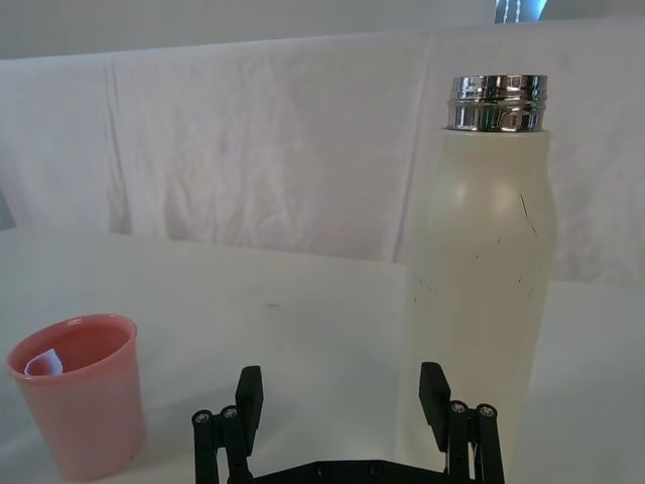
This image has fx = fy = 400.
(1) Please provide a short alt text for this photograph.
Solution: A black gripper faces a white surface holding a pink cup and a pale bottle.
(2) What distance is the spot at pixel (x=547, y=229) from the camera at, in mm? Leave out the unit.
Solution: 159
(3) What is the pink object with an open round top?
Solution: A cup
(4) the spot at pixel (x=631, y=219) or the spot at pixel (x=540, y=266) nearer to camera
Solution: spot at pixel (x=540, y=266)
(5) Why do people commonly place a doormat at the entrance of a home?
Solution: A doormat allows people to wipe dirt and moisture from their shoes before entering.
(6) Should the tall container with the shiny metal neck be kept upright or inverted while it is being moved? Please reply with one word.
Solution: Upright
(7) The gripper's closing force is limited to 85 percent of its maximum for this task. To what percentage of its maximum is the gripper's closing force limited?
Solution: 85 percent
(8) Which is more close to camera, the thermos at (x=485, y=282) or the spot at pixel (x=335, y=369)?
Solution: thermos at (x=485, y=282)
